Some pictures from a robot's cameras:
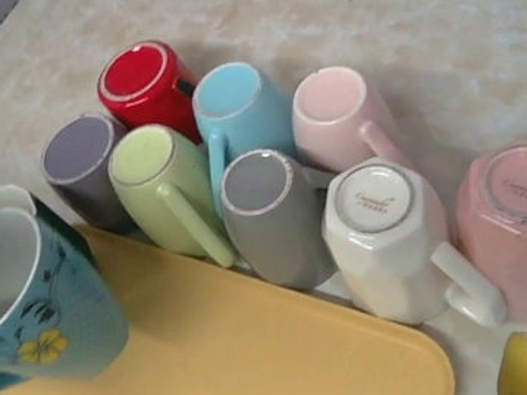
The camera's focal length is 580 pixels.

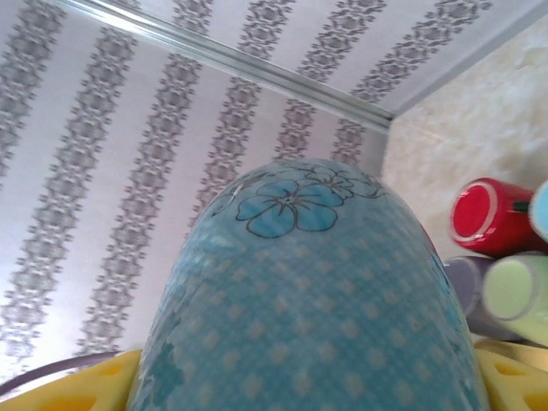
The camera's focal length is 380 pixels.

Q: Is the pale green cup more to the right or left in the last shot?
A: right
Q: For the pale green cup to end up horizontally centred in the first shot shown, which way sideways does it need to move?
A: right
